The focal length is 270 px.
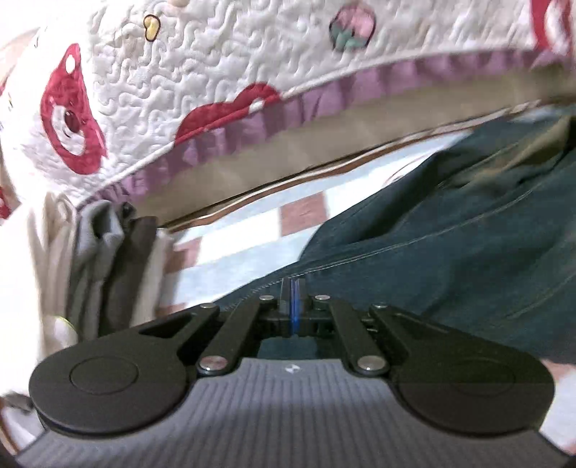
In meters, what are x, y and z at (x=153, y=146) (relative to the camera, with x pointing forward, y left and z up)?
(0.387, 0.224, 0.126)

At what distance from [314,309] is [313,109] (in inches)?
13.46

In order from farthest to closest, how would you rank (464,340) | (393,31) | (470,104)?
(470,104) > (393,31) > (464,340)

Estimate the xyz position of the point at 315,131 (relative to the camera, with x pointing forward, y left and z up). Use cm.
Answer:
(40.1, -3.8, 14.4)

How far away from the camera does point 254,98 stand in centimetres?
36.2

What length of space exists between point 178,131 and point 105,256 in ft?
0.720

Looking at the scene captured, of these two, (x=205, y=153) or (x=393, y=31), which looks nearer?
(x=393, y=31)

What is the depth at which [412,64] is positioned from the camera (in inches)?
13.00

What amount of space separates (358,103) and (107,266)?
1.364 feet

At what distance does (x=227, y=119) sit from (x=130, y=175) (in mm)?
196

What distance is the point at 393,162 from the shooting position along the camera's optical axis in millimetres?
413

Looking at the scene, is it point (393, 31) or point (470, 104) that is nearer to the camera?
point (393, 31)

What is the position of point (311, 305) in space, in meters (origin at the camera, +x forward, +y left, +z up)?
(0.109, -0.009, -0.034)

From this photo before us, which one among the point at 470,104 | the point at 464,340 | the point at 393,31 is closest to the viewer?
the point at 464,340

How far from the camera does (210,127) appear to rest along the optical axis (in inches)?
15.07

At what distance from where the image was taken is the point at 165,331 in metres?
0.078

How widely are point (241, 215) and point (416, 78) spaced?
380mm

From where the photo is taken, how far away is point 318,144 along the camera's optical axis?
419 millimetres

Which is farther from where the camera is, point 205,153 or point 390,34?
point 205,153

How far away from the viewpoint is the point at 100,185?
16.19 inches

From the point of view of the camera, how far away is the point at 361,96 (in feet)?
1.198

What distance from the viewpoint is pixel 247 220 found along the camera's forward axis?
0.460 m

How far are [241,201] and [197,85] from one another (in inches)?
8.62
